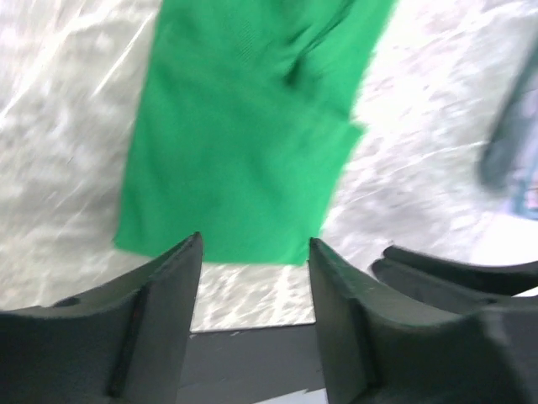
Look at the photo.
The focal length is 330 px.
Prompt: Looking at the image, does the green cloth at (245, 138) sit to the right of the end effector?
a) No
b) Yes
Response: a

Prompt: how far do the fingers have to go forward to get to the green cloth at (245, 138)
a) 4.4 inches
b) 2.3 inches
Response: a

